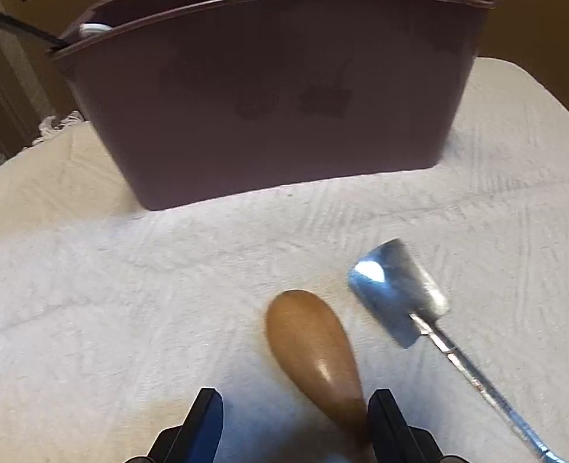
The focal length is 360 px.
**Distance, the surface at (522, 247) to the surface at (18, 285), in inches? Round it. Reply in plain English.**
They're about 11 inches apart.

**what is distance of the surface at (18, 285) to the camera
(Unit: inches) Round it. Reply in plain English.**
Somewhere near 7 inches.

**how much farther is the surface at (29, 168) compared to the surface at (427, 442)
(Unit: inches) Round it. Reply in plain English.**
by 7 inches

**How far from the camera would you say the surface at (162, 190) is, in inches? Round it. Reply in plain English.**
7 inches.

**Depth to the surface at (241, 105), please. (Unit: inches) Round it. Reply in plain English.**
The camera is 6 inches from the surface at (241, 105).

